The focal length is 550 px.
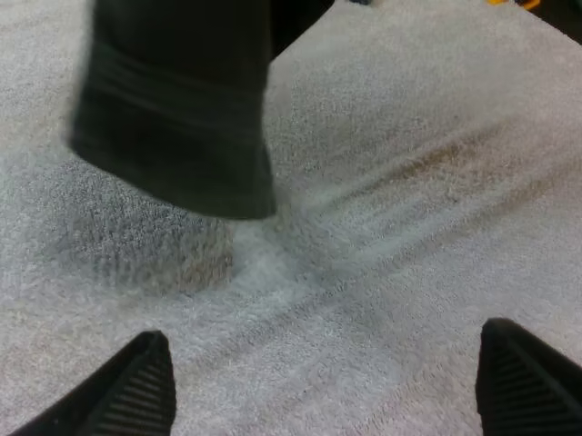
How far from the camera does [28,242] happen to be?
378mm

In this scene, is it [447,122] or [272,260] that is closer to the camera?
[272,260]

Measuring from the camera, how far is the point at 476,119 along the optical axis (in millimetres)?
533

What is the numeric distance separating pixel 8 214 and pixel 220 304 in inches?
6.46

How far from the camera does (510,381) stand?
0.090 meters

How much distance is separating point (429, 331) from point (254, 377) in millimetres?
124

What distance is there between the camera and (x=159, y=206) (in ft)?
1.355

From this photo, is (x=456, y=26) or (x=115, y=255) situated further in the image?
(x=456, y=26)

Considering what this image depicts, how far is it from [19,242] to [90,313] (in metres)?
0.077

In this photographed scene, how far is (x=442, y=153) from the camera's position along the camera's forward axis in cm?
49.5

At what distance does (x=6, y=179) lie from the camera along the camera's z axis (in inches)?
16.13

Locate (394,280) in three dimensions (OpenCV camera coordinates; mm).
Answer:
(66, 38, 401)

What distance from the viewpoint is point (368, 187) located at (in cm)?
45.5

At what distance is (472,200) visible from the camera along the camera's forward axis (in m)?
0.463

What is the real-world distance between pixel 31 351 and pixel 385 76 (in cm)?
40.1

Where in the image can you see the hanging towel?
(177, 119)

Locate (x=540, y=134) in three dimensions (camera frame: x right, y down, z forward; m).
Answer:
(0.226, -0.089, 0.531)

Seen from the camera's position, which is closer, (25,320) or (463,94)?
(25,320)
